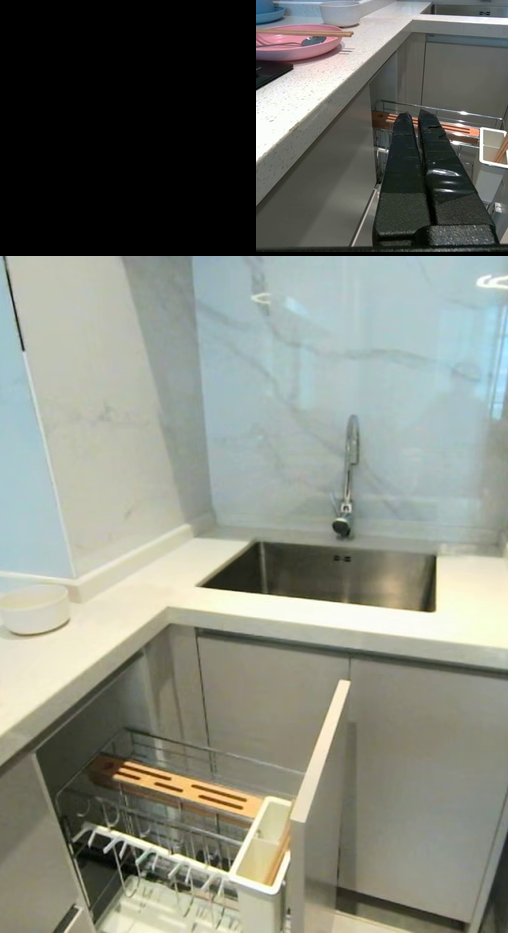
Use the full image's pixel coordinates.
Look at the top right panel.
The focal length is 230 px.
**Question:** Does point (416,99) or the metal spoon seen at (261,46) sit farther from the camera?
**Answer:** That's point (416,99).

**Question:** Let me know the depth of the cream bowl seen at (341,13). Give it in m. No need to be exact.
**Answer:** The cream bowl seen at (341,13) sits about 0.60 m away.

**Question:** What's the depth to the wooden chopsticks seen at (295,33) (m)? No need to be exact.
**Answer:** 0.45 m.

